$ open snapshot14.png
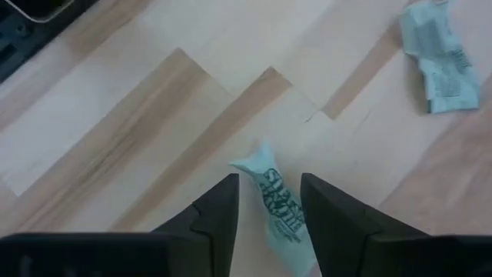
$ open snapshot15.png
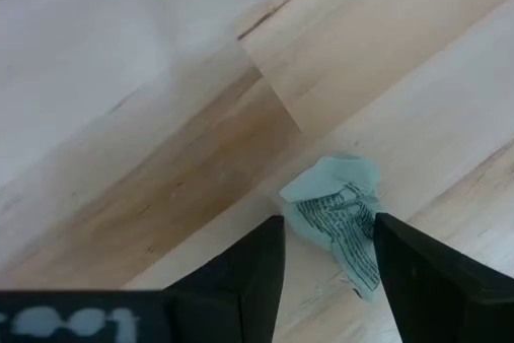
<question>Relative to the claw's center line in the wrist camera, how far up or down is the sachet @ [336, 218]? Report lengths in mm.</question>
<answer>6 mm up</answer>
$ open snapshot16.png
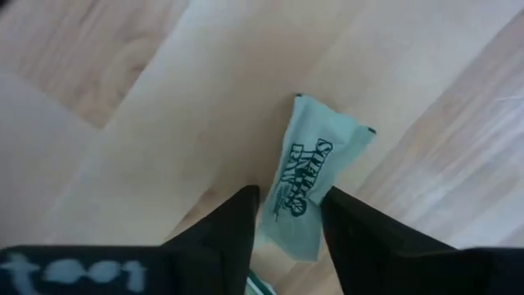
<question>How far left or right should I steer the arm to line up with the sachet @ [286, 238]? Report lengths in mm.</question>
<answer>2 mm to the left</answer>
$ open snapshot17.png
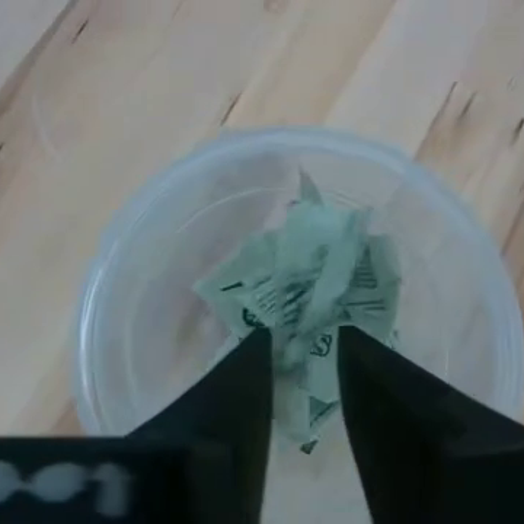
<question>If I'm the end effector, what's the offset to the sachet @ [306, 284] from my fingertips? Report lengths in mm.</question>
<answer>0 mm to the left, 10 mm up, 15 mm forward</answer>
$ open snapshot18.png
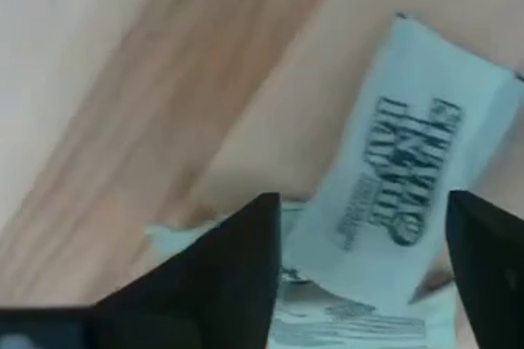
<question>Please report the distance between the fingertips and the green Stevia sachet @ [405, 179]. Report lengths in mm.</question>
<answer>12 mm</answer>
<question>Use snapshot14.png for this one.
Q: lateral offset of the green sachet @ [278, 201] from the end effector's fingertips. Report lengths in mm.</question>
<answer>4 mm to the right</answer>
